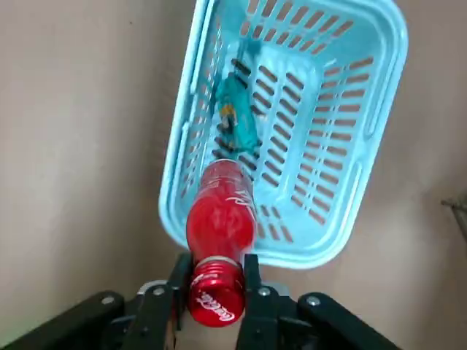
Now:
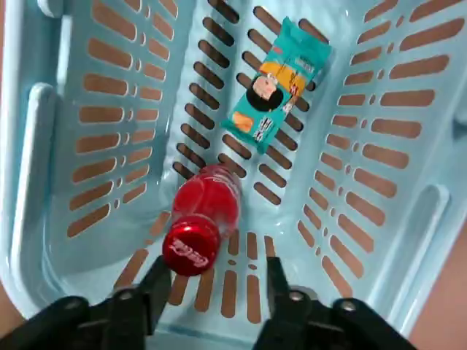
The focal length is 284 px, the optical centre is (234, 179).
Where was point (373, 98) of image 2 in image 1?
[330, 121]
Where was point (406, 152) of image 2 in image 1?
[345, 148]
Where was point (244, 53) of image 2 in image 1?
[254, 93]
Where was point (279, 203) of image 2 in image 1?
[278, 185]
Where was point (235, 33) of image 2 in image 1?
[248, 81]
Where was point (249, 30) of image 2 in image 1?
[257, 80]
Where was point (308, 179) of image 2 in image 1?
[295, 168]
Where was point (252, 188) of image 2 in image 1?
[261, 176]
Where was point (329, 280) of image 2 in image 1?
[313, 220]
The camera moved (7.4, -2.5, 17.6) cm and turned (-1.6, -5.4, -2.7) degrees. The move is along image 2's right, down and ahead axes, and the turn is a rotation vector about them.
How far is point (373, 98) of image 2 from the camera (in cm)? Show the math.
Match in image 1: (330, 121)
Lens distortion: small
Without the rotation = (330, 121) rotated by (1.6, 5.4, 2.7) degrees = (365, 116)
Disparity in y = 116 − 98 = 18 px
Pixels from centre = 116 − 179 = -63 px
Depth = (focal length × move down − pixels from centre × move ahead) ÷ disparity = (284 × (-2.5) − (-63) × 17.6) ÷ 18 = (-710 − (-1108.8)) ÷ 18 = 398.8 ÷ 18 = 22.2 cm
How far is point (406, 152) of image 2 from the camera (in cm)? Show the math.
Match in image 1: (345, 148)
Lens distortion: small
Without the rotation = (345, 148) rotated by (1.6, 5.4, 2.7) degrees = (379, 145)
Disparity in x = 379 − 406 = -27 px
Pixels from centre = 379 − 234 = 145 px
Depth = (focal length × move right − pixels from centre × move ahead) ÷ disparity = (284 × 7.4 − 145 × 17.6) ÷ (-27) = (2101.6 − 2552) ÷ (-27) = -450.4 ÷ (-27) = 16.7 cm
